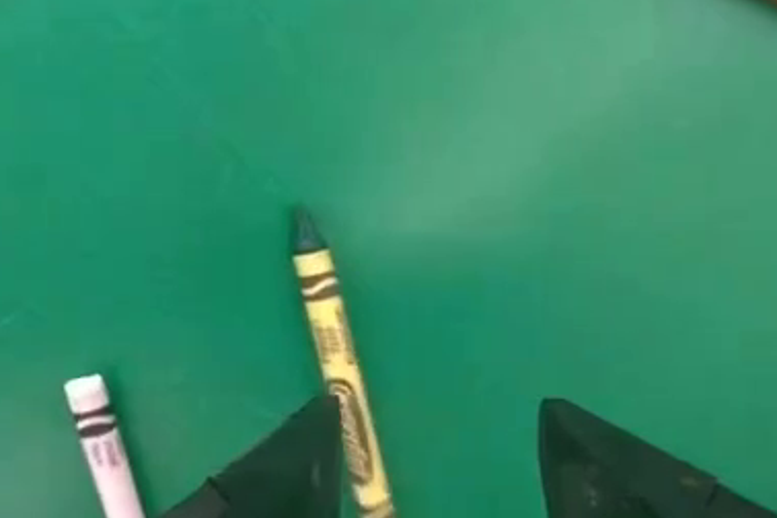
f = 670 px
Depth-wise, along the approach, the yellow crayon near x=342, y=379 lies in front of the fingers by 4.8 centimetres.
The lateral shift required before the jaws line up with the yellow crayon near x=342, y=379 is 2.0 centimetres left.
